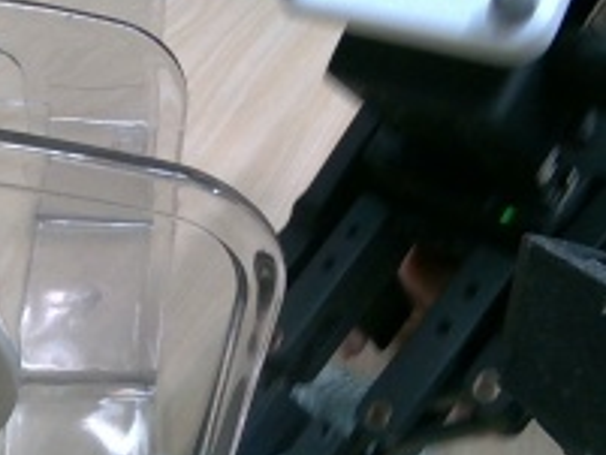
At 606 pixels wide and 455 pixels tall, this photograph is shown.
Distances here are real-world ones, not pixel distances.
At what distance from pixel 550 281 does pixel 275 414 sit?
0.271ft

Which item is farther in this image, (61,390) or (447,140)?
(61,390)

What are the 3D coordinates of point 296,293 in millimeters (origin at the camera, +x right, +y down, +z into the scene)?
(-2, 16, 166)

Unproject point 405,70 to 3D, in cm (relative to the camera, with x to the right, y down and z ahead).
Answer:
(1.9, -3.0, 13.1)

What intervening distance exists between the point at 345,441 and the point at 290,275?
1.78 inches

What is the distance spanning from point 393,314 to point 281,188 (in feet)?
0.449

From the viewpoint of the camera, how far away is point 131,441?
0.197m

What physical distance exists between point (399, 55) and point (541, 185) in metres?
0.041

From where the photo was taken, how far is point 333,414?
0.148m

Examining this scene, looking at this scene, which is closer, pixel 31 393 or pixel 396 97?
pixel 396 97

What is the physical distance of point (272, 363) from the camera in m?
0.158

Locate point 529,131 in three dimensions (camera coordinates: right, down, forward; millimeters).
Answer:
(40, -17, 128)

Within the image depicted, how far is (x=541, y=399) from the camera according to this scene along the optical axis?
8.9 cm

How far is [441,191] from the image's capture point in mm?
157

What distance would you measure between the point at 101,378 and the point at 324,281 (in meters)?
0.091

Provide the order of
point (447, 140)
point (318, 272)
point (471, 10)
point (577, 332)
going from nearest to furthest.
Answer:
point (577, 332)
point (471, 10)
point (447, 140)
point (318, 272)

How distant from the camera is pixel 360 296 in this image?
0.170 metres

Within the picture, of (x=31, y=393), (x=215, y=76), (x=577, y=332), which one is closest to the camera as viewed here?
(x=577, y=332)

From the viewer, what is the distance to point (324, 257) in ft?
0.550

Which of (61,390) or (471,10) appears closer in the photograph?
(471,10)

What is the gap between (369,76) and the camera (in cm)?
13.5

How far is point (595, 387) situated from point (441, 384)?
65 mm

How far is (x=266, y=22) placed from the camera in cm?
45.7
